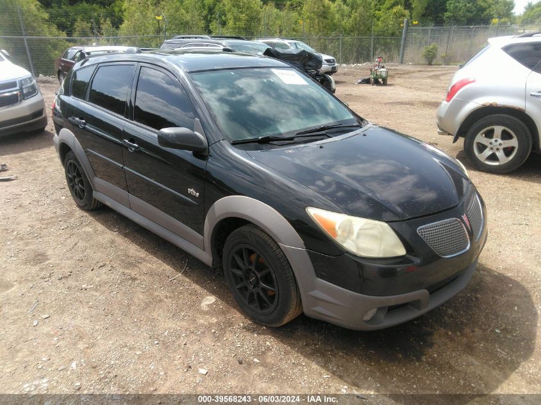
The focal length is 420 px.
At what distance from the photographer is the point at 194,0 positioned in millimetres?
28004

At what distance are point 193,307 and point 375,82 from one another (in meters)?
15.8

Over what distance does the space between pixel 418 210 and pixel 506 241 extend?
206 cm

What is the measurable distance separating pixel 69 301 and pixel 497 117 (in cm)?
540

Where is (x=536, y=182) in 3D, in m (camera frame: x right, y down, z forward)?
(3.44, -0.26, 5.40)

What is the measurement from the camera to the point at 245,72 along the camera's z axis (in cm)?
356

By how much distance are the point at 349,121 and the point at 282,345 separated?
6.41 ft

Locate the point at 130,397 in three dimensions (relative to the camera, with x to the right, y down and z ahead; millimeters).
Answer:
(-791, 1101, 2362)

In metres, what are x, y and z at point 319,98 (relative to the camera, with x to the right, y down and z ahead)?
(0.44, -0.93, 3.72)

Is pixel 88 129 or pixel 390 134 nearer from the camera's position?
pixel 390 134

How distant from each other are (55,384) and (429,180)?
2.63m

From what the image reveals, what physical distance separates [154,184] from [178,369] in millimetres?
1522

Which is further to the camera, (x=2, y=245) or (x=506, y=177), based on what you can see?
(x=506, y=177)

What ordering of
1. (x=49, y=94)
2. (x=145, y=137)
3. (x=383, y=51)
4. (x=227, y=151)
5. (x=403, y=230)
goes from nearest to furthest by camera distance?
(x=403, y=230)
(x=227, y=151)
(x=145, y=137)
(x=49, y=94)
(x=383, y=51)

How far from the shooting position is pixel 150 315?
3.05 meters

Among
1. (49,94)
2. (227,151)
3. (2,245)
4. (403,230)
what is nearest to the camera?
(403,230)

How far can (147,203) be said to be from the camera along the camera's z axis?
3.60 metres

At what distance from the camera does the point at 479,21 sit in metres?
53.5

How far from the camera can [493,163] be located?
5670mm

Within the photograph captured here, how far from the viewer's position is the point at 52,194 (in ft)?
17.7

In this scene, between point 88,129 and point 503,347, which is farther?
point 88,129

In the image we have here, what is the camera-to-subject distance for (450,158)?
331 cm

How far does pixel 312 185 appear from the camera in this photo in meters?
2.55
